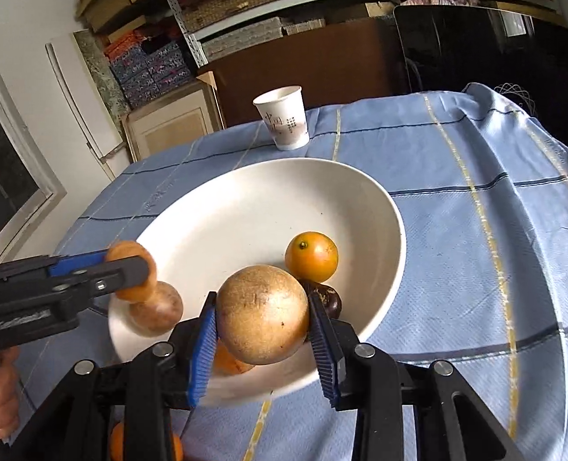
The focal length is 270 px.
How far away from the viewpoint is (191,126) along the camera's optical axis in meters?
1.237

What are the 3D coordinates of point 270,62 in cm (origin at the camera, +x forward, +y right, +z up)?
(103.9, -4.8, 74.9)

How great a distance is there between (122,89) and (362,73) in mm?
1397

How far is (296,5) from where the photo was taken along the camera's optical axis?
0.847 m

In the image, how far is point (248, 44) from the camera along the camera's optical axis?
3.401 ft

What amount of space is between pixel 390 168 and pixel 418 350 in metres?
0.211

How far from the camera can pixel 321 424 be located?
0.128 metres

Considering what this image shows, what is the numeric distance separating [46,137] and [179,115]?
0.754m

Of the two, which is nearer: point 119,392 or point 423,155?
point 119,392

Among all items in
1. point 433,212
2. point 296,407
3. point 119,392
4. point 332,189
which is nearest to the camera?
point 119,392

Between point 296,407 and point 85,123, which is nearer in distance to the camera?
point 296,407

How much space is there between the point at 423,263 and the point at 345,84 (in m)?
1.078

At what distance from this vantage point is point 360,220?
0.223m

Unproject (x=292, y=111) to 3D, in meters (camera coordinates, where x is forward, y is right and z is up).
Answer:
(0.356, 0.015, 0.168)

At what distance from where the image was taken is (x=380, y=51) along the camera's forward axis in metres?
0.888

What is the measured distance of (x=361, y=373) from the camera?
0.071 m

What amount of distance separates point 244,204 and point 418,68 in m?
0.992

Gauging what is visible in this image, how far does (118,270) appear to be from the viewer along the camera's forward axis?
0.457ft

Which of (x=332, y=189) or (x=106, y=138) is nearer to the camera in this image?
(x=332, y=189)

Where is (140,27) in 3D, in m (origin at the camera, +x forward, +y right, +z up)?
(1.105, -0.830, 1.228)

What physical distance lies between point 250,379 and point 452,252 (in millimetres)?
175

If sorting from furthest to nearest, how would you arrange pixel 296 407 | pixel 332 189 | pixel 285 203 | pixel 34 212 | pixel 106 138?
pixel 106 138 → pixel 34 212 → pixel 285 203 → pixel 332 189 → pixel 296 407

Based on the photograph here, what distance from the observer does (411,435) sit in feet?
0.348
